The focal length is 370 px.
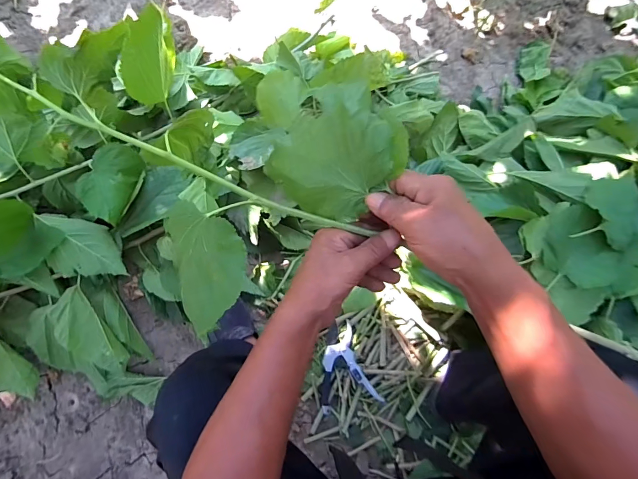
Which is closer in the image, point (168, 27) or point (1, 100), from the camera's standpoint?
point (1, 100)

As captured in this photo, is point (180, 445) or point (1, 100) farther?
point (1, 100)

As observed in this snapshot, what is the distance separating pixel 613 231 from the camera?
26.12 inches

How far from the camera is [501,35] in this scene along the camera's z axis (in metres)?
1.203

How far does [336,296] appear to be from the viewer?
334mm

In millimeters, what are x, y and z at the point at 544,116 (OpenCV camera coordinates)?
(512, -283, 899)

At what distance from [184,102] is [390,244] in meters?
0.778

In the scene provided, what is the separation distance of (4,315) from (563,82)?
5.146 feet

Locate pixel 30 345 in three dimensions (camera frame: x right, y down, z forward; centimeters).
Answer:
(-64.6, 23.9, 76.4)

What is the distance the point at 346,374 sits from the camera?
813 mm

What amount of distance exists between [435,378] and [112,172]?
2.764ft

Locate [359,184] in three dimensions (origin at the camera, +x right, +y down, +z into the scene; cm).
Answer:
(3.7, -5.1, 35.1)

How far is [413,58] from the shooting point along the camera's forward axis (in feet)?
3.705

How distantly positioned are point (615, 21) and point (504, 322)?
143.6 cm

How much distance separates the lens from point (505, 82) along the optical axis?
3.691 ft

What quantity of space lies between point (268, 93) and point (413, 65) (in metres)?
0.901

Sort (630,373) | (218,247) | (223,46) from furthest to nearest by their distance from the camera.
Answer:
(223,46) > (630,373) > (218,247)

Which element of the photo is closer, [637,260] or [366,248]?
[366,248]

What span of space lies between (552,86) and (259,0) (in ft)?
2.996

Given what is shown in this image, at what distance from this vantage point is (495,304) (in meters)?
0.307

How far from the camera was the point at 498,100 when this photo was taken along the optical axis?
1.090 meters

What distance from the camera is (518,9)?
122.2 centimetres

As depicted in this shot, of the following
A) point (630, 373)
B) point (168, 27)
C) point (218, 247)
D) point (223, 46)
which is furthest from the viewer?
point (223, 46)
